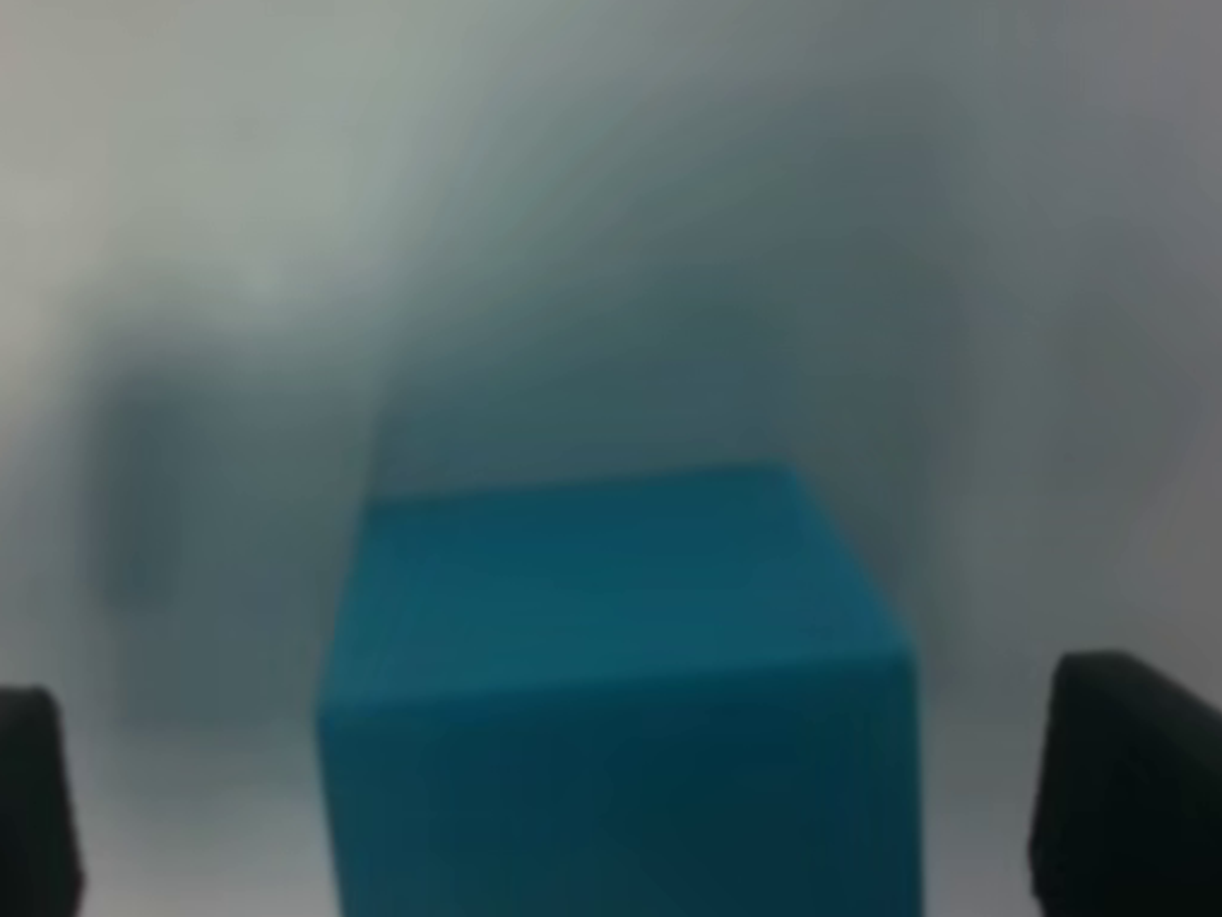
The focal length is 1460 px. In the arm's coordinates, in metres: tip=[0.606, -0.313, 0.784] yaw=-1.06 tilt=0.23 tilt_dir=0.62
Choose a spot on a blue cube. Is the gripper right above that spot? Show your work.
Blue cube: at (614, 708)
Going straight down, the gripper lands at: (523, 737)
Gap right in the picture ≈ 0.006 m
Gap up in the picture ≈ 0.010 m
Picture right, in the arm's axes = (cos(yaw), sin(yaw)) = (cos(-1.06), sin(-1.06)) = (0.489, -0.872)
Picture up, in the arm's axes = (-sin(yaw), cos(yaw)) = (0.872, 0.489)
Move = gap right · picture right + gap up · picture up = 0.006 · (0.489, -0.872) + 0.010 · (0.872, 0.489) = (0.012, 0.000) m
New position = tip + move = (0.606, -0.313) + (0.012, 0.000) = (0.618, -0.313) m
Distance to move = √(0.012² + 0.000²) = 0.012 m
Lined up (within 0.02 m)? 0.012 < 0.02, so yes
